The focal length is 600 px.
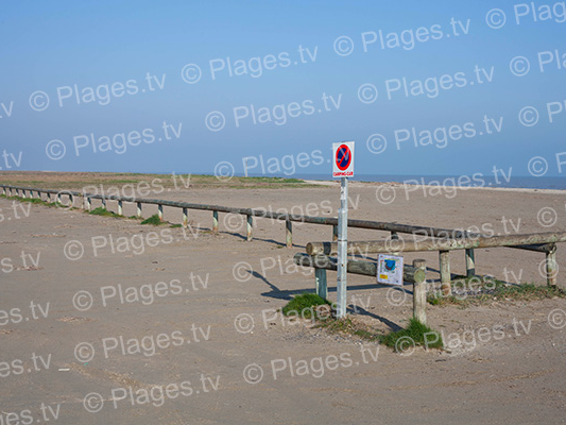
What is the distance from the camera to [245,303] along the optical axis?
830cm

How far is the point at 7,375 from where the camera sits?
5.46m

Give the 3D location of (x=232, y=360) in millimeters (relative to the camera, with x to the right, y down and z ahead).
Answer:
(-509, 1478, 5935)

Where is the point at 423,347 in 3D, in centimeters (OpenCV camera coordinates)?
(146, 141, 619)

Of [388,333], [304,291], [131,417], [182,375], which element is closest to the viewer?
[131,417]

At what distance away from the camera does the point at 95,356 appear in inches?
236

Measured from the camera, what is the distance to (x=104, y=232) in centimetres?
1709

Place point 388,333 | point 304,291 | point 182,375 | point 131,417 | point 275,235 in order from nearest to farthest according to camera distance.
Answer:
point 131,417 → point 182,375 → point 388,333 → point 304,291 → point 275,235

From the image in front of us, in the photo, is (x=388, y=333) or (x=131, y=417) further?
(x=388, y=333)

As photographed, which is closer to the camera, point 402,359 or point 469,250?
point 402,359

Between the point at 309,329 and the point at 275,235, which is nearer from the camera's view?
the point at 309,329

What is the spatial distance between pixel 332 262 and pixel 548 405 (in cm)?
307

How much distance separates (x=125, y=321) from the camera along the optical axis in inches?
289

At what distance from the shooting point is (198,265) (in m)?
11.5

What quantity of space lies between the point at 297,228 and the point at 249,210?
3.53 m

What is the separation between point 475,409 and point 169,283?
6075 mm

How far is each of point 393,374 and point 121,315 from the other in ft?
12.4

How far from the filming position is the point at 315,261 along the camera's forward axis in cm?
746

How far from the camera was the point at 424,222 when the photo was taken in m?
19.5

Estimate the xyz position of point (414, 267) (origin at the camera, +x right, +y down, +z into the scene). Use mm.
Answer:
(1425, 592, 6448)

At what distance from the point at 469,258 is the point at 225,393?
535 cm

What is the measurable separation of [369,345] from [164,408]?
2462 mm

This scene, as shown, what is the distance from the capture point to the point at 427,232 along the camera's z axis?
1004 cm
